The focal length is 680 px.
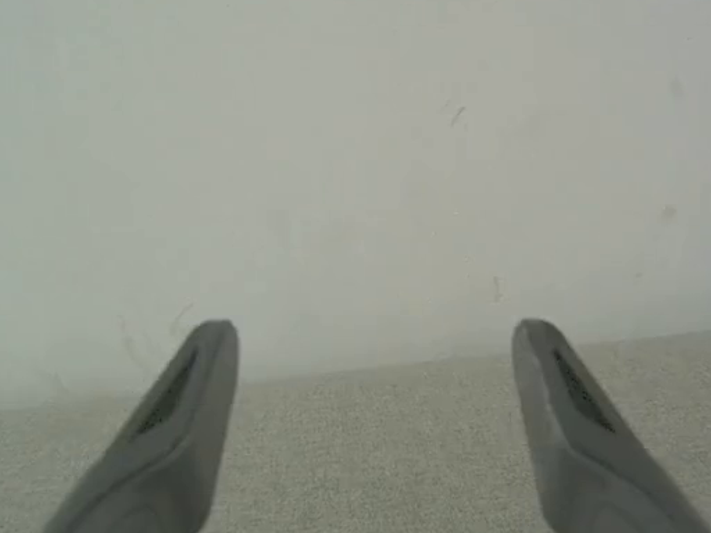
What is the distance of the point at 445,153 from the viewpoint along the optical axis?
1.408ft

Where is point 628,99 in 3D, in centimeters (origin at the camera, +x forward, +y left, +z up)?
(42.4, -17.5, 10.8)

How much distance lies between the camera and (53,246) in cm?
43.1

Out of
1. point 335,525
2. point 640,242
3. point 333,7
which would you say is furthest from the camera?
point 640,242

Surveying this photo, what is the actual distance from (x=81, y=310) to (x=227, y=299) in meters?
0.092

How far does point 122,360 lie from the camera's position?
1.535ft

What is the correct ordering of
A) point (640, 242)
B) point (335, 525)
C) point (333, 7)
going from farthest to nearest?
1. point (640, 242)
2. point (333, 7)
3. point (335, 525)

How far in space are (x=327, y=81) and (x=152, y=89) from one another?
101mm

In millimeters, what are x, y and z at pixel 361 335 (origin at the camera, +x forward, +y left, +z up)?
(480, -5, -48)

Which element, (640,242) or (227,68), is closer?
(227,68)

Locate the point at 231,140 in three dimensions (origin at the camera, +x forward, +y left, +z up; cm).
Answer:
(41.4, 7.5, 7.6)

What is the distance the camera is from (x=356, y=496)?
294 millimetres

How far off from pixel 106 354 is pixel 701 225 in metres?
0.419

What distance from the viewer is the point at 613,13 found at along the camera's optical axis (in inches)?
15.77

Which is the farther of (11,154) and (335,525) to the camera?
(11,154)

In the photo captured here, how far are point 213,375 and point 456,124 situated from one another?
35.4 cm

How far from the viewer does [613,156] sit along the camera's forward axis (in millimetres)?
440

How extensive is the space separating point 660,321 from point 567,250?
101mm

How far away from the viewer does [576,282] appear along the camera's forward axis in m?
0.477

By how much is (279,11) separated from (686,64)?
257 millimetres

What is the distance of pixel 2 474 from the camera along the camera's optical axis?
1.110ft

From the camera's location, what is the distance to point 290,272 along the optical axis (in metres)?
0.454
